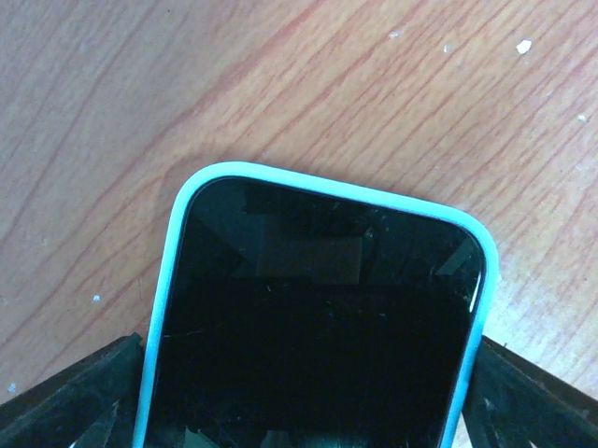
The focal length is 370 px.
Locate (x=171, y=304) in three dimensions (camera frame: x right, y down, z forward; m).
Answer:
(-0.030, 0.019, 0.089)

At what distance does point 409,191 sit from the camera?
0.092 m

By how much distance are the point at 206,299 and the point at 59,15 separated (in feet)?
0.257

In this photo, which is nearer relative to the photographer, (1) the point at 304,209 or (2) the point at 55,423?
(2) the point at 55,423

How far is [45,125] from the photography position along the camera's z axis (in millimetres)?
91

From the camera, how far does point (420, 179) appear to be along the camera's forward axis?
0.302 ft

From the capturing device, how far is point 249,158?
92 millimetres

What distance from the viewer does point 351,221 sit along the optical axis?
0.290 ft

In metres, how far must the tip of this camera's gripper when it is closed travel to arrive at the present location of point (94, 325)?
0.056

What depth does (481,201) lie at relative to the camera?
0.093 meters

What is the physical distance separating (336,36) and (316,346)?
0.076 m

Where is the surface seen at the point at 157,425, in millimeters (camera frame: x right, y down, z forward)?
(-35, 50, 91)

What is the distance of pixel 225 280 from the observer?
0.291ft

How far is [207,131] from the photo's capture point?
0.299 feet

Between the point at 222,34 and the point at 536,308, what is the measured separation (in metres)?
0.107

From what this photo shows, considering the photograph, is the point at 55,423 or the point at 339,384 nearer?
the point at 55,423

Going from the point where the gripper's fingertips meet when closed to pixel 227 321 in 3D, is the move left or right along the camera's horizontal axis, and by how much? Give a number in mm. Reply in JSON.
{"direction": "left", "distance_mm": 18}

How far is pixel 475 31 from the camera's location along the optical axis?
0.088 metres

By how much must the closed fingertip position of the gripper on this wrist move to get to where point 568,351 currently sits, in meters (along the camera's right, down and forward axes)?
(0.071, -0.001, 0.002)

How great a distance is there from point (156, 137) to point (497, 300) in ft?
0.319

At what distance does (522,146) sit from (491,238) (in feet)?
0.085

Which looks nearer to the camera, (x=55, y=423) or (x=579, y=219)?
(x=55, y=423)

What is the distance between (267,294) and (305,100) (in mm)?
49

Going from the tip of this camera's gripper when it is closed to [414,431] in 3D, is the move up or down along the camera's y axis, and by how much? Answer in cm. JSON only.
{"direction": "down", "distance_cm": 1.7}

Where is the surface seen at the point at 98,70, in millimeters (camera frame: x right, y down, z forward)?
(-49, -38, 90)
